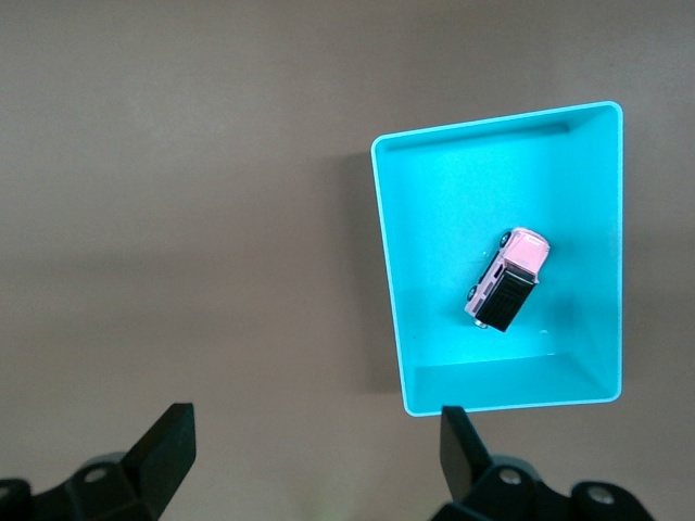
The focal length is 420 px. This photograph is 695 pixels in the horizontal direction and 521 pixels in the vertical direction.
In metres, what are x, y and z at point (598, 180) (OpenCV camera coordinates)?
(0.266, -0.087, 0.445)

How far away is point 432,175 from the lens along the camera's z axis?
0.52 meters

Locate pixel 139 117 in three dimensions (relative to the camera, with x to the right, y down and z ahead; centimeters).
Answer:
(-27.3, -18.8, 54.2)

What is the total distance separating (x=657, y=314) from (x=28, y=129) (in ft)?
2.84

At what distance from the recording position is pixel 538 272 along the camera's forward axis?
21.22 inches

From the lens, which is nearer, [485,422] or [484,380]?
[484,380]

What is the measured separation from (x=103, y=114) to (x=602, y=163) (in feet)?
1.98

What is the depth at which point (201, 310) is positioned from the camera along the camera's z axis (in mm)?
596

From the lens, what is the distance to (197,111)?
533mm

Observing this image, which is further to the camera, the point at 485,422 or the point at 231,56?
the point at 485,422

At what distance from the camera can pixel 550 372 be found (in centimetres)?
52.7

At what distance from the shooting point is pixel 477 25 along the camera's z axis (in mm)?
481

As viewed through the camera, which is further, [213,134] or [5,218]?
[5,218]

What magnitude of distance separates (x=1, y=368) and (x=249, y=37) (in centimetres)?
62.6

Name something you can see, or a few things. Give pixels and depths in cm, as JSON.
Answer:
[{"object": "bin", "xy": [434, 250], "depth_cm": 54.6}, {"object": "jeep", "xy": [507, 278], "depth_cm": 48.9}]

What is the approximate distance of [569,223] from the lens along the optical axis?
1.696 feet

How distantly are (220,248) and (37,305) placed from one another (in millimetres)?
305

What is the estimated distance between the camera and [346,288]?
0.57 m
